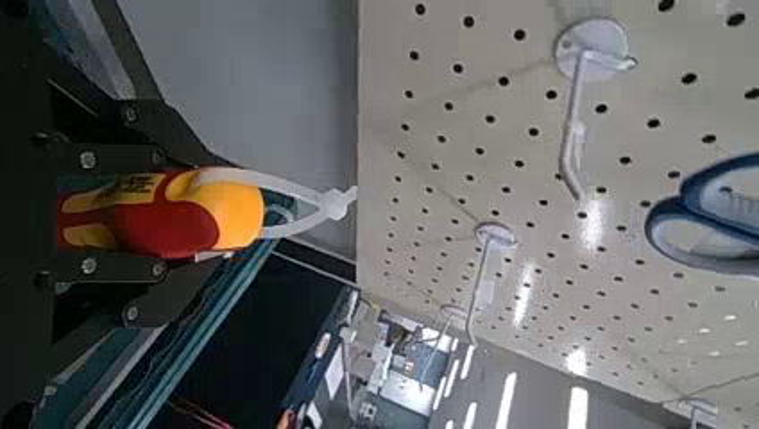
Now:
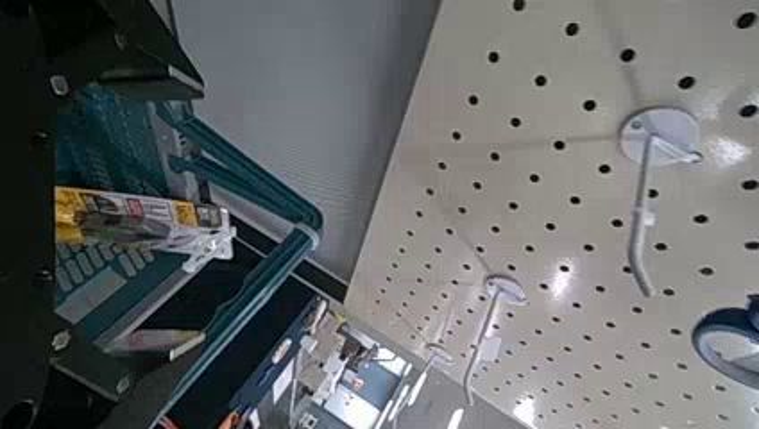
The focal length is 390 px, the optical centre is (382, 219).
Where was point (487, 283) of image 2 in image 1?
[478, 233]
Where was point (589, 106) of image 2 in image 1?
[520, 35]
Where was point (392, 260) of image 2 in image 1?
[388, 230]
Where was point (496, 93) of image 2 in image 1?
[433, 44]
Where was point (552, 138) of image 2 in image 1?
[495, 76]
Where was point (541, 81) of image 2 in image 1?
[469, 22]
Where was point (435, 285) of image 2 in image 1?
[432, 245]
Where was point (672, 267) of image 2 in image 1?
[642, 178]
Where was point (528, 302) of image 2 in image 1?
[521, 244]
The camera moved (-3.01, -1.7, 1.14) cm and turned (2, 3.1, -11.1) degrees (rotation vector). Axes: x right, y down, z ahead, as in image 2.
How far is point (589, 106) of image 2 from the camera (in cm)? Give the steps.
Match in image 1: (520, 35)
Lens distortion: small
Corrected for the turn = (520, 35) rotated by (-2, -3.1, 11.1) degrees = (525, 81)
Parallax in x = 525 - 589 = -64 px
Pixels from centre = 525 - 382 = 143 px
Depth = (focal length · move right - pixels from centre · move ahead) / parallax = (390 · (-3.01) - 143 · 1.14) / (-64) = (-1173.9 - 163.02) / (-64) = -1336.92 / (-64) = 20.9 cm
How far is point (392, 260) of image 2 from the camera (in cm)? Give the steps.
Match in image 1: (388, 230)
Lens distortion: small
Corrected for the turn = (388, 230) rotated by (-2, -3.1, 11.1) degrees = (363, 242)
Parallax in x = 363 - 392 = -29 px
Pixels from centre = 363 - 382 = -19 px
Depth = (focal length · move right - pixels from centre · move ahead) / parallax = (390 · (-3.01) - (-19) · 1.14) / (-29) = (-1173.9 - (-21.66)) / (-29) = -1152.24 / (-29) = 39.7 cm
